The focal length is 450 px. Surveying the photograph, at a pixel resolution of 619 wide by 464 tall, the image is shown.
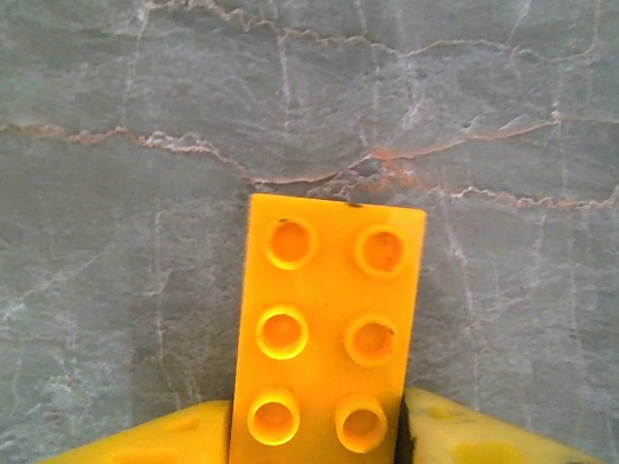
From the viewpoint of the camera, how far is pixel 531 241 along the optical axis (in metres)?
0.09

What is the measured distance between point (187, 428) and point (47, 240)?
0.05 meters

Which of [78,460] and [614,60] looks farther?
[614,60]

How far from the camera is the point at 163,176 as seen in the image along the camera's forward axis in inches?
3.55

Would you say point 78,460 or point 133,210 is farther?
point 133,210

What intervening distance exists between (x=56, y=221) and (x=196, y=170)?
0.03m

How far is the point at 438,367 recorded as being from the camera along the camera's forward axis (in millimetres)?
93

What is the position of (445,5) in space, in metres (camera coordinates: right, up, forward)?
(0.027, 0.045, 0.090)

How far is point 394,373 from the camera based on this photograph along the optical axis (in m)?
0.08

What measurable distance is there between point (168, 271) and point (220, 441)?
0.04 m

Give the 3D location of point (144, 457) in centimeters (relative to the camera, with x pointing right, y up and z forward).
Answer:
(-2.7, -3.6, 7.1)

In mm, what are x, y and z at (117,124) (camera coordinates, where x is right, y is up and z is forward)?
(-38, 21, 90)

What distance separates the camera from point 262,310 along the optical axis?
0.08 metres

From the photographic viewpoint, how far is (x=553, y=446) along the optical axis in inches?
2.62

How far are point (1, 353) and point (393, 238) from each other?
0.08m

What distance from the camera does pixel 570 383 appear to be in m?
0.09

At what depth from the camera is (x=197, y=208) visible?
0.09 m

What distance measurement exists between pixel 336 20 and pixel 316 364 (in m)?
0.07

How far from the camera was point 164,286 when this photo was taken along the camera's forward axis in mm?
91

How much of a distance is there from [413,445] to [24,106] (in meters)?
0.10
